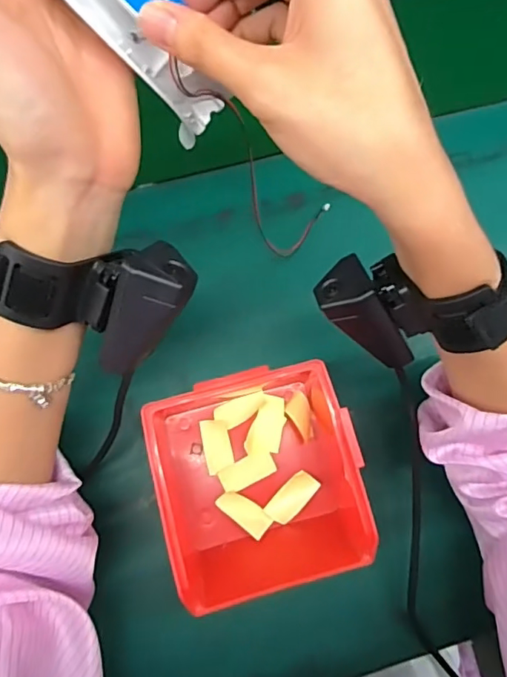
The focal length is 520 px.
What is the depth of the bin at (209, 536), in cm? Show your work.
Endpoints: (233, 373), (289, 588)
Actual size ≈ 14.8 cm
Size in pixels = √((289 − 233)² + (588 − 373)²) = 222 px
Depth = focal length × actual size / size in pixels = 520 × 14.8 / 222 = 34.7 cm
